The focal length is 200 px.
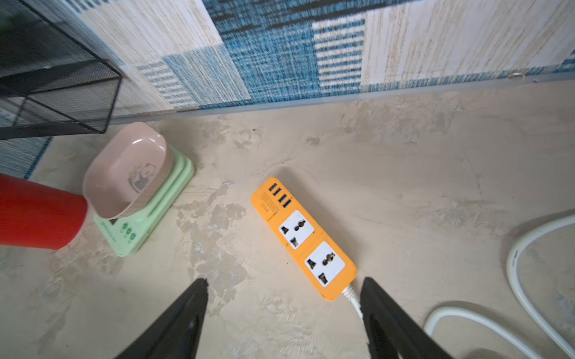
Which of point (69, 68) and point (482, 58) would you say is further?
point (69, 68)

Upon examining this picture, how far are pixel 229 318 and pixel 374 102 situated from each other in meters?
0.371

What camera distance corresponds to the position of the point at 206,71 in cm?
37.7

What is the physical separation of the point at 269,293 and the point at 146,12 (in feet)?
1.375

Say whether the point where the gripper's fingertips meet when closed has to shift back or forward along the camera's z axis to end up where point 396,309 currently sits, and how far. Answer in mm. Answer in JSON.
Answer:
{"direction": "back", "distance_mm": 22}

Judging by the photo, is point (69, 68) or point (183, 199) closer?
point (183, 199)

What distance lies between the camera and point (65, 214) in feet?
1.273

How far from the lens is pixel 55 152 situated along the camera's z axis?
0.542 metres

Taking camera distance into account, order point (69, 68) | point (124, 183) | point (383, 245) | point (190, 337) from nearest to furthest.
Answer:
1. point (190, 337)
2. point (383, 245)
3. point (124, 183)
4. point (69, 68)

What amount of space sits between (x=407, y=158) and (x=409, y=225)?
89 millimetres

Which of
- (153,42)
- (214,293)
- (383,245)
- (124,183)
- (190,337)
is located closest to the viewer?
(190,337)

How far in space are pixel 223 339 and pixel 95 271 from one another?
0.278 m

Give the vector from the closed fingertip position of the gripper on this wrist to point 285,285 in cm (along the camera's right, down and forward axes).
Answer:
(0.2, 8.1, 16.9)

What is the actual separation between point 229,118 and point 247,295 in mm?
299

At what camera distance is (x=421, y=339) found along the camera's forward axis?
6.2 cm

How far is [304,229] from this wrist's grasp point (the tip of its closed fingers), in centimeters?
16.1

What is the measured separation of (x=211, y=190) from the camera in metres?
0.354

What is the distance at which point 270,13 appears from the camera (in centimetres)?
28.0

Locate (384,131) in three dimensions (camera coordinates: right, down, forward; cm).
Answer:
(15.4, -6.7, 31.0)

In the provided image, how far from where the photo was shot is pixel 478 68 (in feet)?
0.991

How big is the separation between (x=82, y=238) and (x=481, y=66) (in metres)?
0.745

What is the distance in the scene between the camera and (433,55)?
0.295m

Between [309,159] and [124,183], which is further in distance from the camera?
[124,183]

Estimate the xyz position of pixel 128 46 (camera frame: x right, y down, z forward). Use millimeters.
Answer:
(-274, -216, 355)

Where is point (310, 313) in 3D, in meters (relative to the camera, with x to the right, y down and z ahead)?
(0.032, 0.154, 0.246)

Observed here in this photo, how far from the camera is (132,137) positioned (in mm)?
377

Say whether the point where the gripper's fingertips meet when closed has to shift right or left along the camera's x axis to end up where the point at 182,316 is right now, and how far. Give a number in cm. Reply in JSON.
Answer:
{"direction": "left", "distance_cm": 3.8}
